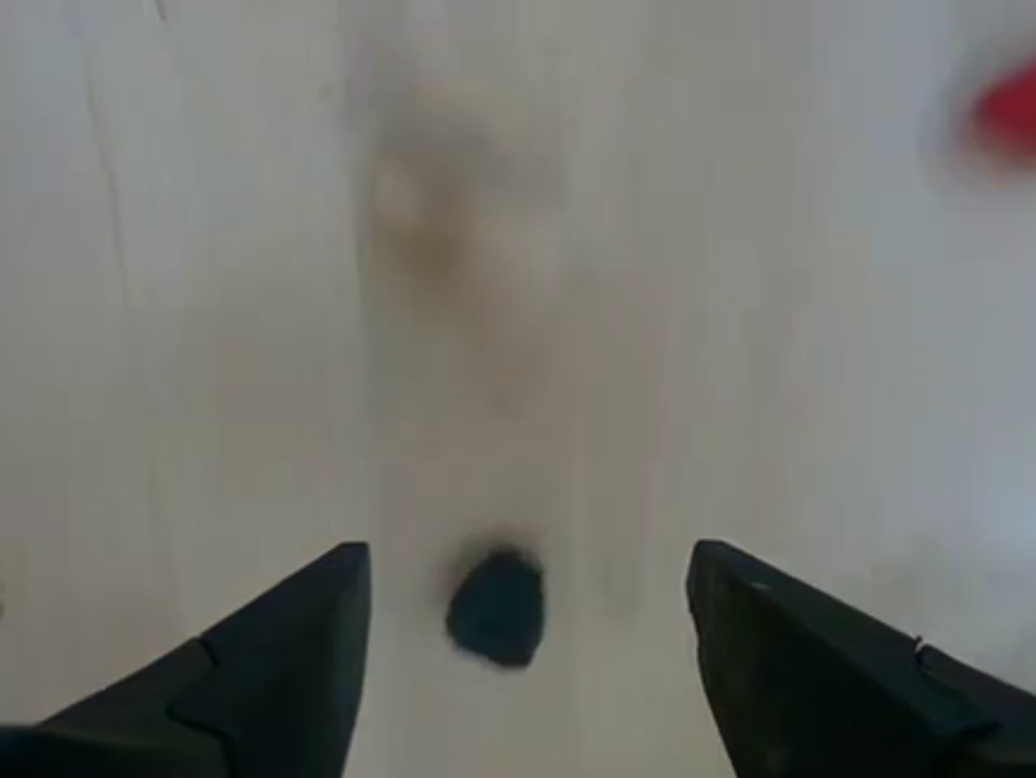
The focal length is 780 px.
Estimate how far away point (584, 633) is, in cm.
18.6
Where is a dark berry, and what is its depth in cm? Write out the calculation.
Position in the image: (498, 609)
Edges: (480, 655), (526, 553)
Size in the image = sqrt((526 - 480)**2 + (655 - 553)**2) = 112 px
Real size ~ 2.7 cm
Depth = focal length * real size / size in the image = 780 * 2.7 / 112 = 18.8 cm
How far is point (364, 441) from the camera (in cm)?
16.8
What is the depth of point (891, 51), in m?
0.167
